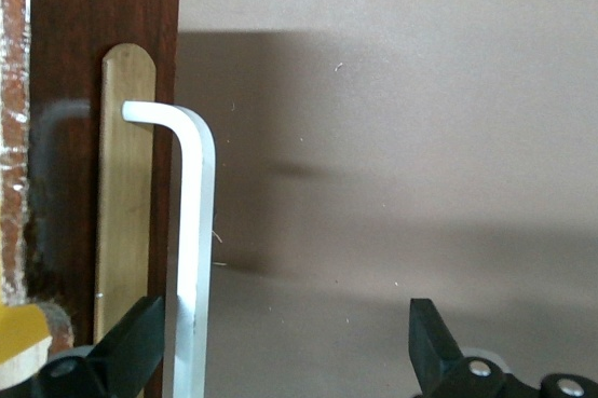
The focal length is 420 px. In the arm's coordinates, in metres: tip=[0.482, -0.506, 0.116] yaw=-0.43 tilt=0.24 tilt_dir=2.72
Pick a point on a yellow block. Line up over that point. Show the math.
Yellow block: pixel (0, 331)
Spot straight below the gripper: (343, 227)
Gap right in the picture ≈ -0.098 m
Gap up in the picture ≈ 0.001 m
Picture right, in the arm's axes = (cos(yaw), sin(yaw)) = (cos(-0.43), sin(-0.43)) = (0.909, -0.417)
Picture up, in the arm's axes = (-sin(yaw), cos(yaw)) = (0.417, 0.909)
Move = gap right × picture right + gap up × picture up = -0.098 × (0.909, -0.417) + 0.001 × (0.417, 0.909) = (-0.089, 0.042) m
Target = tip + move = (0.482, -0.506) + (-0.089, 0.042) = (0.393, -0.464) m
Distance to move = √((-0.089)² + 0.042²) = 0.098 m
Lined up already (within 0.02 m)? 0.098 ≥ 0.02, so no
